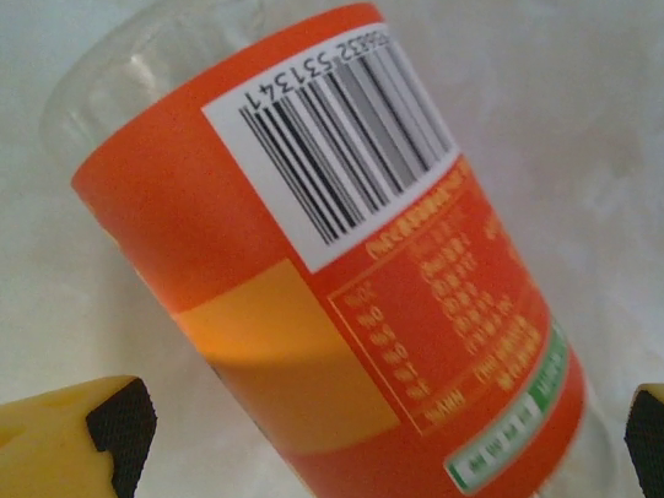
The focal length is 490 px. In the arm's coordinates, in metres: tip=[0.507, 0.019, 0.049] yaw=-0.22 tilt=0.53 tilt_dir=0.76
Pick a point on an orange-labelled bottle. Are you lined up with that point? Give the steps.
Orange-labelled bottle: pixel (367, 297)
Spot straight below the gripper: (388, 404)
Error right in the picture ≈ -0.012 m
Error up in the picture ≈ 0.025 m
Picture right, in the arm's axes = (cos(yaw), sin(yaw)) = (cos(-0.22), sin(-0.22)) = (0.976, -0.218)
Picture up, in the arm's axes = (-sin(yaw), cos(yaw)) = (0.218, 0.976)
Move = error right × picture right + error up × picture up = -0.012 × (0.976, -0.218) + 0.025 × (0.218, 0.976) = (-0.006, 0.027) m
Target = tip + move = (0.507, 0.019) + (-0.006, 0.027) = (0.501, 0.046) m
Distance to move = √((-0.006)² + 0.027²) = 0.028 m
Lined up (within 0.02 m)? 0.028 ≥ 0.02, so no
